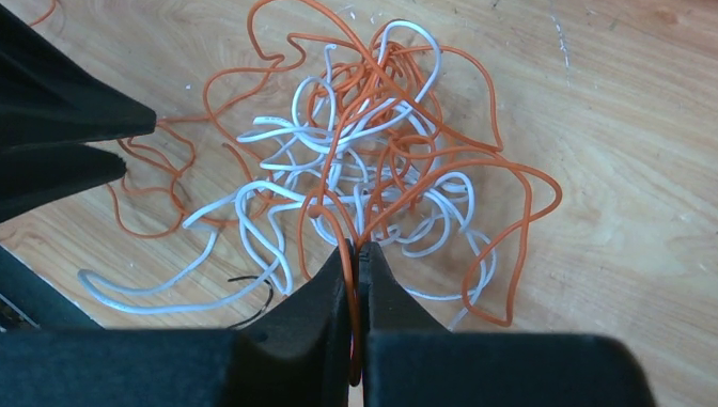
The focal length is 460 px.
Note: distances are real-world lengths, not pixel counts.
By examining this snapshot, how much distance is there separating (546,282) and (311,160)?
0.122 m

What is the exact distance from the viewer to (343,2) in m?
0.232

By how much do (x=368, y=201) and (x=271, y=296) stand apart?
7.4cm

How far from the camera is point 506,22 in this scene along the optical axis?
206 mm

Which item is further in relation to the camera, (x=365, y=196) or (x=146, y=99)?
(x=146, y=99)

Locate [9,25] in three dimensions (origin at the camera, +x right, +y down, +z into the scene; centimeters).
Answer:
(-12.7, -6.5, 17.0)

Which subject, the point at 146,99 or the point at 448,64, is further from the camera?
the point at 146,99

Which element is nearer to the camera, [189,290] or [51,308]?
[189,290]

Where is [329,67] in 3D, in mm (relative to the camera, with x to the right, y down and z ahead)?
(-14, -67, 226)

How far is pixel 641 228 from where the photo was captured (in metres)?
0.182

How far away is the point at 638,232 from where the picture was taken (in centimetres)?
18.2

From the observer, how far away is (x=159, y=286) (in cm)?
25.0

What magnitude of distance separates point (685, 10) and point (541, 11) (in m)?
0.058

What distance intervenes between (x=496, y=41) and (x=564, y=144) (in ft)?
0.187

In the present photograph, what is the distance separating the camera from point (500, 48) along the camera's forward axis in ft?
0.675

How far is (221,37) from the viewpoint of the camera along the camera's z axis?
0.253 m

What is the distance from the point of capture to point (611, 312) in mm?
182

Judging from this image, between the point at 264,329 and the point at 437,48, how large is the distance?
172mm

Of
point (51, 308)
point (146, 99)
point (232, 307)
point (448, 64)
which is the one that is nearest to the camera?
point (448, 64)

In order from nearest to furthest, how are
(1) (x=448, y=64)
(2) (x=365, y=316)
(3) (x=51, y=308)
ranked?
(2) (x=365, y=316) < (1) (x=448, y=64) < (3) (x=51, y=308)

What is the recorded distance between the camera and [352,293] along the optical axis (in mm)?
100

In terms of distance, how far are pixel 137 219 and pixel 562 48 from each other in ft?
0.769

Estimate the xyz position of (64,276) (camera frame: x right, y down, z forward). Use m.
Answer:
(-0.169, 0.042, 0.271)
